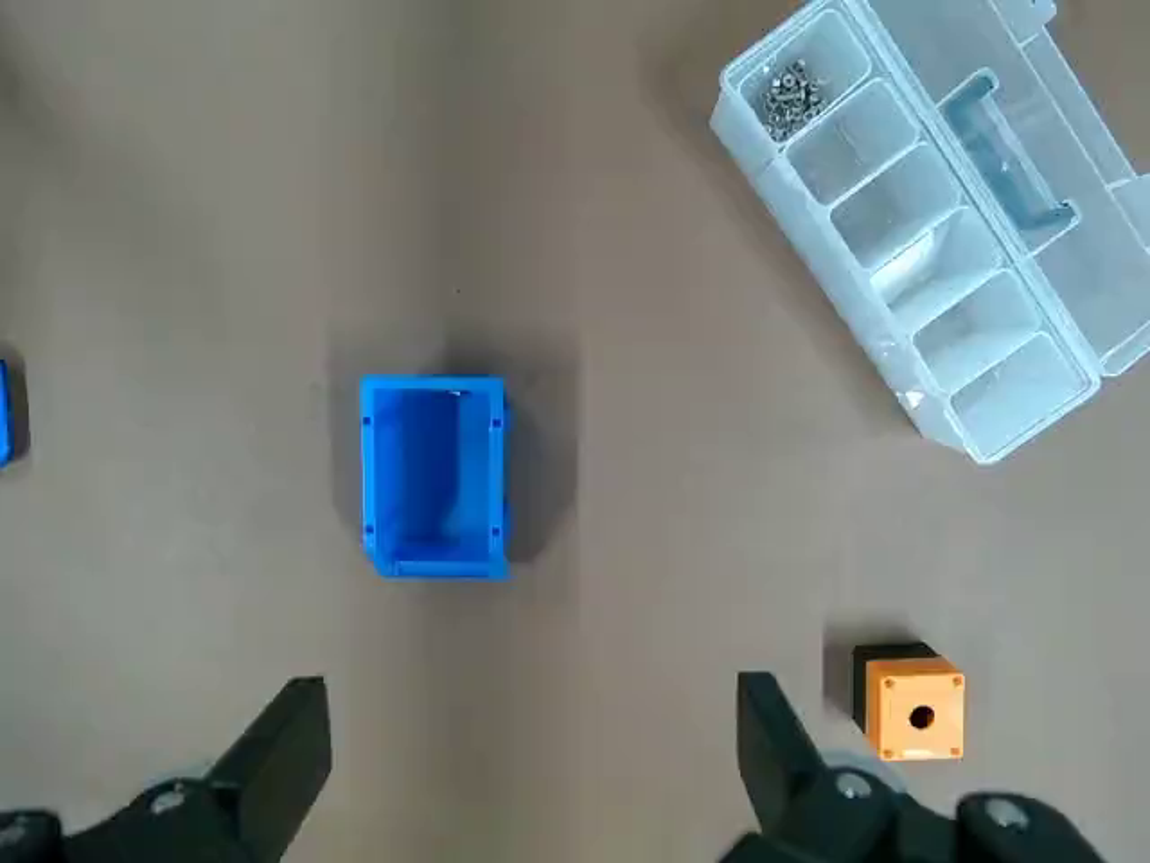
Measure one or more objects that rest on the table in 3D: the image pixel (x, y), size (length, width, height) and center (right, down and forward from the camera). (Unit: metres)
- blue plastic box: [433, 448], [0.172, 0.114, 0.083], [-0.112, 0.040, 0.594] m

